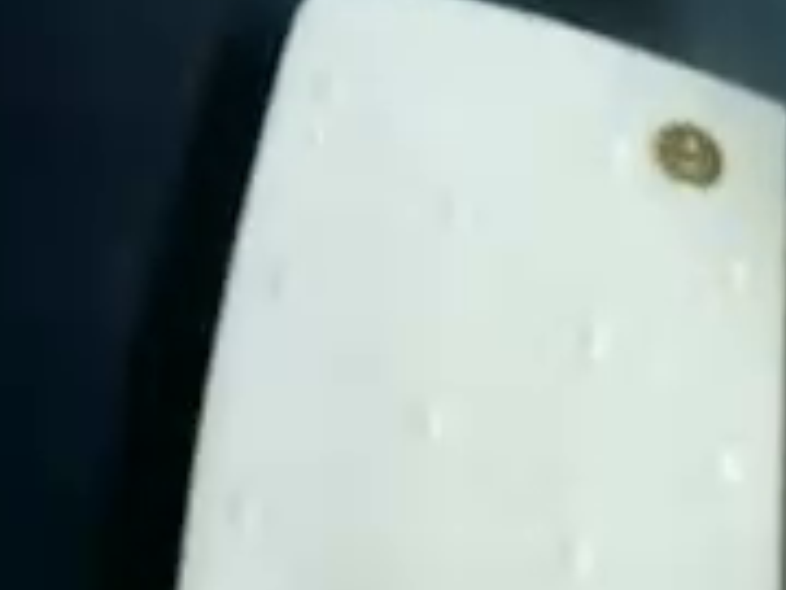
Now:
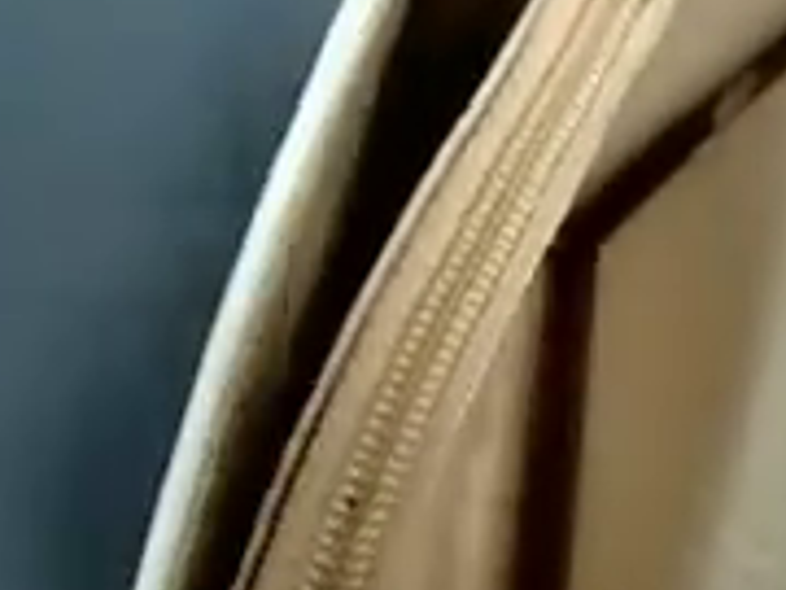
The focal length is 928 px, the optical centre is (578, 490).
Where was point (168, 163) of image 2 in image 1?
hidden
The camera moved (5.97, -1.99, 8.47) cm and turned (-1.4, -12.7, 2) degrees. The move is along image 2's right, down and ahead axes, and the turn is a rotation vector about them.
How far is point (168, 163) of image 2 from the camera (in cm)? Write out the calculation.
Same point in image 1: hidden, so can't triangulate
Depth ≈ 16.0 cm
